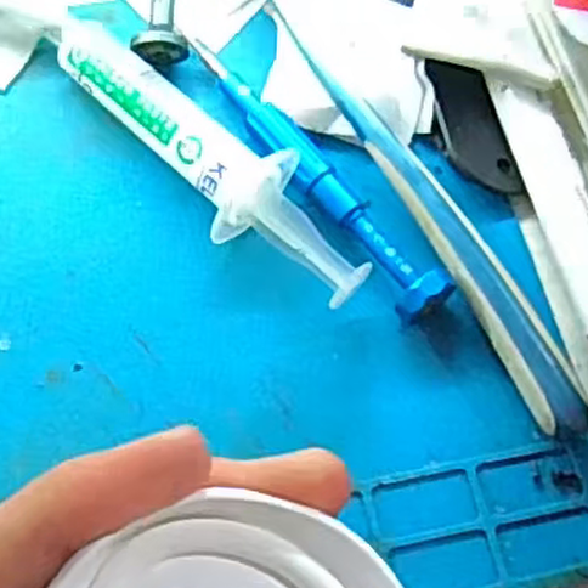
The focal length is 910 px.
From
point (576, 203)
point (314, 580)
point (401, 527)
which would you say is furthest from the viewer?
point (576, 203)

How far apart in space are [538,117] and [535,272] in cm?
4.5

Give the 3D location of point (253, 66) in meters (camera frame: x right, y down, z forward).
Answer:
(-0.013, -0.071, 0.281)

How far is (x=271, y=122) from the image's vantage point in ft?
0.878

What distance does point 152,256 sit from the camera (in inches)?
10.06

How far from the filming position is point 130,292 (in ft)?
0.827

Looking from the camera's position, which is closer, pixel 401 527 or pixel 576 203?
pixel 401 527

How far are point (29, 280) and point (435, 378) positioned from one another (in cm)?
11.4

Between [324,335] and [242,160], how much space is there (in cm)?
5.3

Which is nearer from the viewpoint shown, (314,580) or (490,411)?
(314,580)

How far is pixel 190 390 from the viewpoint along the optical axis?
0.244 m

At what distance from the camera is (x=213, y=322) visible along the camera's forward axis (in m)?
0.251

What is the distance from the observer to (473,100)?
27.5cm

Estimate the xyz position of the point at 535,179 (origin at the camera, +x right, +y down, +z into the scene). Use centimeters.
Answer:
(6.9, -3.3, 26.5)

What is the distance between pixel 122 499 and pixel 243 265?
0.416 ft

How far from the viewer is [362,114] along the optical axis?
263mm

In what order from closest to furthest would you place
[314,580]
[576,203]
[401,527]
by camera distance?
[314,580], [401,527], [576,203]

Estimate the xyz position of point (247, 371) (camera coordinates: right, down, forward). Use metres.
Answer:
(-0.013, 0.020, 0.248)

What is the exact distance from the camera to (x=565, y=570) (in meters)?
0.237

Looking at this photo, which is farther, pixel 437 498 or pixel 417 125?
pixel 417 125

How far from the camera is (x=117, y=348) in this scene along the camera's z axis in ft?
0.808

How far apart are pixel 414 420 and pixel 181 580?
0.119 m

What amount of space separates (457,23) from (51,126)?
12.4cm
